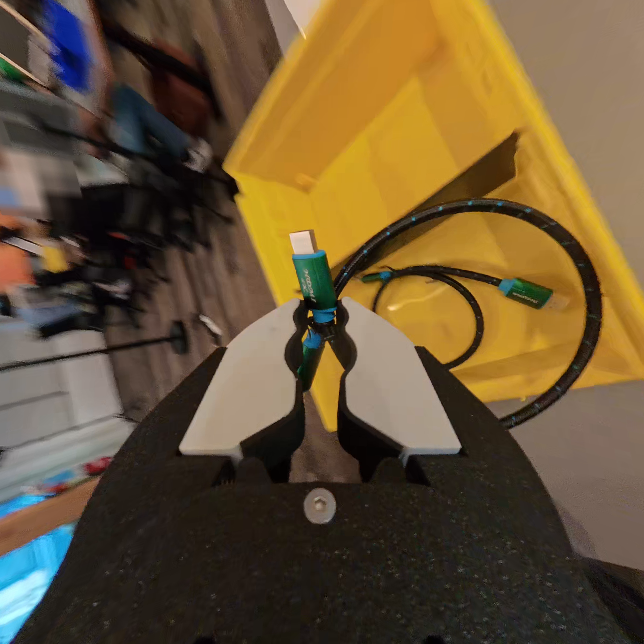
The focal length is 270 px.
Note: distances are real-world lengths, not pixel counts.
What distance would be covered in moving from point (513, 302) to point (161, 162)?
199.4 centimetres

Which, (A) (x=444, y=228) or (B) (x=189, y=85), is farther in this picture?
(B) (x=189, y=85)

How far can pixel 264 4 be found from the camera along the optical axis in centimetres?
146.5

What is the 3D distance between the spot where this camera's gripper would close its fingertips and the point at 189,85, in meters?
2.44

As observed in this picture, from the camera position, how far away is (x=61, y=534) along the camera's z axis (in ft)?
12.99

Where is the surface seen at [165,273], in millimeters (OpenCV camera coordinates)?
(-1632, -507, 2824)

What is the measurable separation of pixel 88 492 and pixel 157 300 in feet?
6.43

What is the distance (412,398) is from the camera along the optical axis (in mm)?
75

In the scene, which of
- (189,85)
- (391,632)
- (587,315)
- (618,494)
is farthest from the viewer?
(189,85)

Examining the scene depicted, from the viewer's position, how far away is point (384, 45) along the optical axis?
0.21 meters

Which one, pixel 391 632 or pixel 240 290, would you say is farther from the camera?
pixel 240 290

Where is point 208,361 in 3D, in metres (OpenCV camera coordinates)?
(-0.037, 0.013, 0.088)

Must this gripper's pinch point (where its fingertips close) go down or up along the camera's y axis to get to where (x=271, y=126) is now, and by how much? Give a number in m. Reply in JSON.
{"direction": "up", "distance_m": 0.169}

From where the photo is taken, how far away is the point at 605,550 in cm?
20.8

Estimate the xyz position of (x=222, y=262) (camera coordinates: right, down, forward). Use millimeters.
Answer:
(-770, -461, 2091)

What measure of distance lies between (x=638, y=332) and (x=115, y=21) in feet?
14.90

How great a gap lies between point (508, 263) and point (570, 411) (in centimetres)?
12.5

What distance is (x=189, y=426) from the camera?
0.07 metres

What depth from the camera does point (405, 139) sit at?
0.843 feet

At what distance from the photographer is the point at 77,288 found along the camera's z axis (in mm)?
2961

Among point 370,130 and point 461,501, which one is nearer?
point 461,501

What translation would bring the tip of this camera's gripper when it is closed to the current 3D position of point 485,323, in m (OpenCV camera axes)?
(0.145, 0.011, 0.094)

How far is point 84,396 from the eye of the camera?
4.34 metres

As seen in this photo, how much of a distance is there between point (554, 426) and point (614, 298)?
139 millimetres

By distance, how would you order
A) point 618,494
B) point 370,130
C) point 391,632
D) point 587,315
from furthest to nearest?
point 370,130 > point 618,494 > point 587,315 > point 391,632

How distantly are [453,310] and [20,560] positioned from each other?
20.553 feet

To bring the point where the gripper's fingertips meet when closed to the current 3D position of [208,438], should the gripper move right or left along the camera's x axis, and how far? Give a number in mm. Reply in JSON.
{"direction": "left", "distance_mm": 27}
